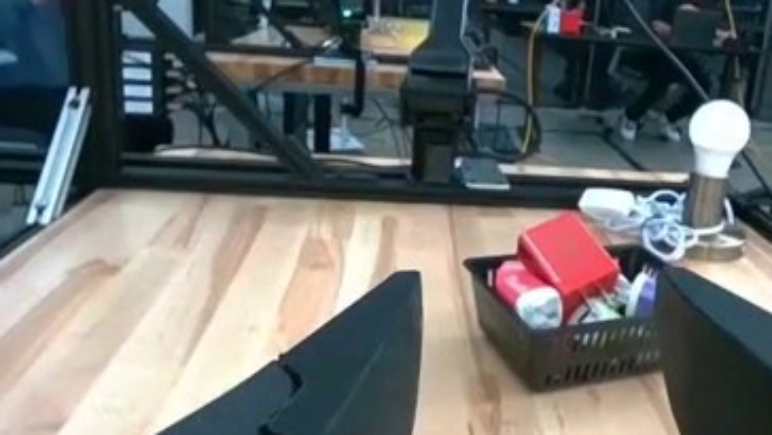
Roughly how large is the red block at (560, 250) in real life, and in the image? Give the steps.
Real size ≈ 6.1 cm
Edge pixels: (540, 223), (595, 296)
Apparent size = √((595 - 540)² + (296 - 223)²) = 91 px
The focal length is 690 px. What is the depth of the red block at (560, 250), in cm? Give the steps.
Distance from the camera = focal length × real size / apparent size = 690 × 6.1 / 91 = 46.3 cm
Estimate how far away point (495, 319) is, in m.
0.465
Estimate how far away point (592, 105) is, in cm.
459.8
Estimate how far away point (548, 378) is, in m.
0.437
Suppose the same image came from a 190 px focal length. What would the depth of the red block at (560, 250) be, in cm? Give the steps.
Distance from the camera = focal length × real size / apparent size = 190 × 6.1 / 91 = 12.7 cm
